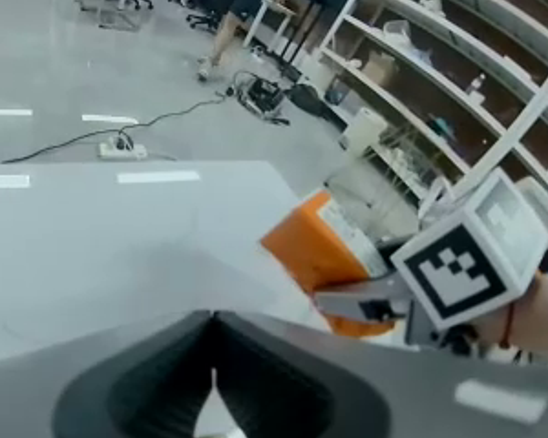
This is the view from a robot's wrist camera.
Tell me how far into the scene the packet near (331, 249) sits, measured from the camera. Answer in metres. 0.269 m
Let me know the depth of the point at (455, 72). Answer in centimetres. 240.5 cm
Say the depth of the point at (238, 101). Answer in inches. 77.0 in
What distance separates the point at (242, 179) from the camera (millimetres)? 583 mm
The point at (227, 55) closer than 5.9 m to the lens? yep
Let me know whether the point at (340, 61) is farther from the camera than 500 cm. nope
